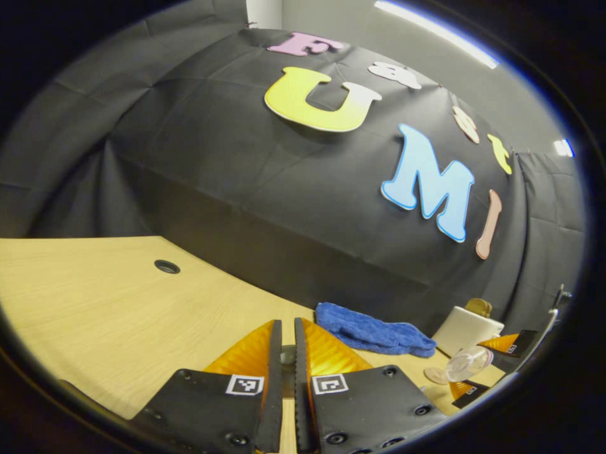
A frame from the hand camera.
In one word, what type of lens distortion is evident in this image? Fisheye
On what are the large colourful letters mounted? The letters are on a black fabric backdrop.
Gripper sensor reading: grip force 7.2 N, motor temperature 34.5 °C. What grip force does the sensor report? 7.2 N
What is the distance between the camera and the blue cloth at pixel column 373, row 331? The camera is 376 mm from the blue cloth at pixel column 373, row 331.
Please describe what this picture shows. A wide-angle view from a gripper shows a light wooden table with a blue cloth and several other items in front of a black backdrop decorated with colourful letters.
